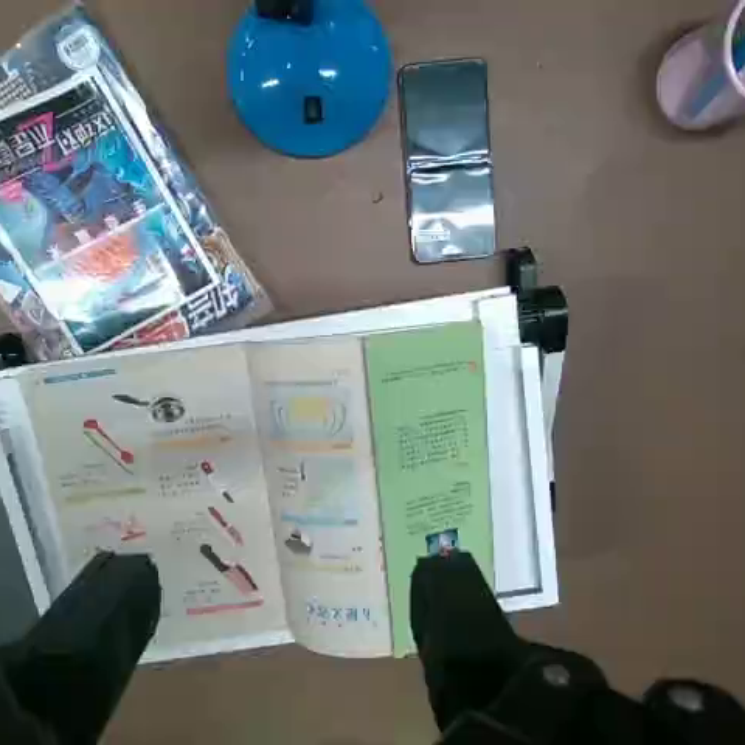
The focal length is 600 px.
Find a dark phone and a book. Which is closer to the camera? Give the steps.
Dark phone: pixel (441, 93), depth ≈ 51.2 cm
Book: pixel (283, 474), depth ≈ 43.5 cm
Comparison: 43.5 < 51.2
Answer: book
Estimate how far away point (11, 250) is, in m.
0.499
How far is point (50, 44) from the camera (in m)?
0.500
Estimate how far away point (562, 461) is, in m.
0.587
